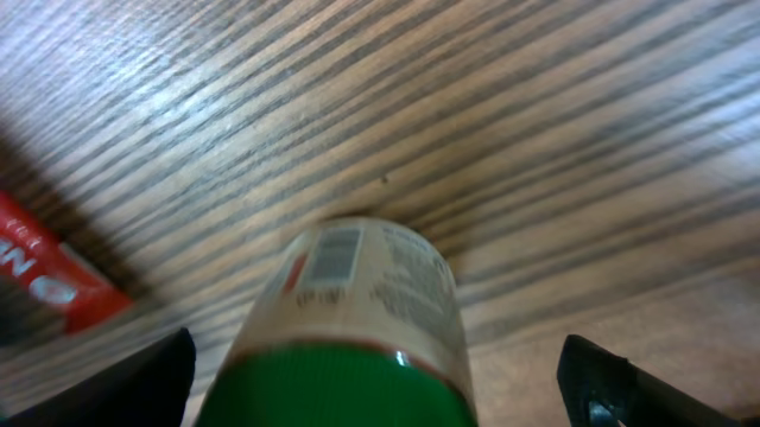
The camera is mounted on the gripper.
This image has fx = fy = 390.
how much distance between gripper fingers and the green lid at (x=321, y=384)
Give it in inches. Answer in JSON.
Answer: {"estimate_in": 1.1}
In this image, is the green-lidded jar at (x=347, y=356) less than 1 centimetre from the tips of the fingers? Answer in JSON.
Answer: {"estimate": false}
